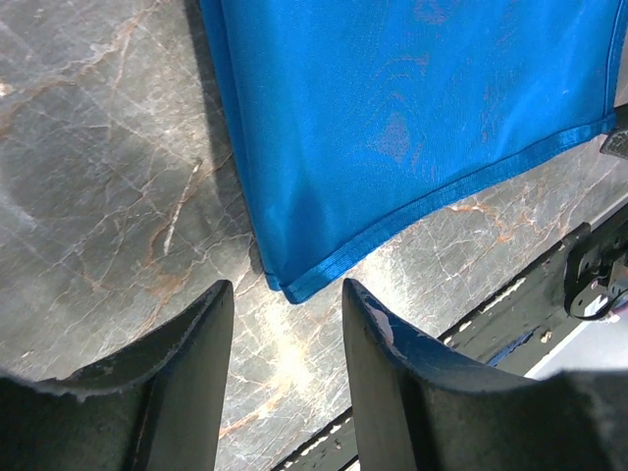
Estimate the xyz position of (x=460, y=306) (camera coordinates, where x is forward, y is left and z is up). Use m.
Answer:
(0.270, -0.091, -0.045)

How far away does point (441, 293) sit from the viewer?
0.25 m

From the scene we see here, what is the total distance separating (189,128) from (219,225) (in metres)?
0.04

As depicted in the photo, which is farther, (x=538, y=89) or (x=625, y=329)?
(x=625, y=329)

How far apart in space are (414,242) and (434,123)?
0.06 meters

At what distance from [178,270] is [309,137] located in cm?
6.8

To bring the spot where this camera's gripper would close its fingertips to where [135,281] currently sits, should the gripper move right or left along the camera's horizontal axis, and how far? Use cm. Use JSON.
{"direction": "left", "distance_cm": 5.1}

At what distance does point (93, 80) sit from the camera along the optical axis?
114 millimetres

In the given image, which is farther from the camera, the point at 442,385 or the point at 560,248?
the point at 560,248

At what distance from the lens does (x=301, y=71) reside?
0.14m

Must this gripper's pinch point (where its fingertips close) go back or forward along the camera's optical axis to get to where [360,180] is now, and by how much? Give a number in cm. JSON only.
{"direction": "forward", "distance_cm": 2.7}

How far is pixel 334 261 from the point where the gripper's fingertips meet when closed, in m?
0.03

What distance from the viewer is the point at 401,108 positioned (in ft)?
0.58

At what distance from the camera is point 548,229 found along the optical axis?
296mm

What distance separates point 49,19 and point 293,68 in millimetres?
72

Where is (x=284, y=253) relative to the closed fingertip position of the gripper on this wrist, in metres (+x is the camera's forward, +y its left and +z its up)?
(0.015, 0.002, 0.012)

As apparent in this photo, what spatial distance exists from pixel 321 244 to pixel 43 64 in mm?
110

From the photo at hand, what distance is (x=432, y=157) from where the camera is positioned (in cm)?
19.6

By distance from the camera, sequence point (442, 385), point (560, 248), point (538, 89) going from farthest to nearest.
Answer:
point (560, 248)
point (538, 89)
point (442, 385)

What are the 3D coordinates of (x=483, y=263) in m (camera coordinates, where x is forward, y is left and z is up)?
(0.266, -0.103, -0.017)

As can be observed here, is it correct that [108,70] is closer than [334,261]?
Yes

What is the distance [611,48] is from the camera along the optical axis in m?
0.24

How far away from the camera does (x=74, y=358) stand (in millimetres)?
140

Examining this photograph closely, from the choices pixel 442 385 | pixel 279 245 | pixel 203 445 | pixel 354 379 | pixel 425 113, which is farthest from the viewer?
pixel 425 113

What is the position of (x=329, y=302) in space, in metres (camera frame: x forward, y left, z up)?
(0.201, -0.007, -0.032)

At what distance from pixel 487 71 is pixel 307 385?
174mm

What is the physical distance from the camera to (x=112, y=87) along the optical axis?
11.7 cm
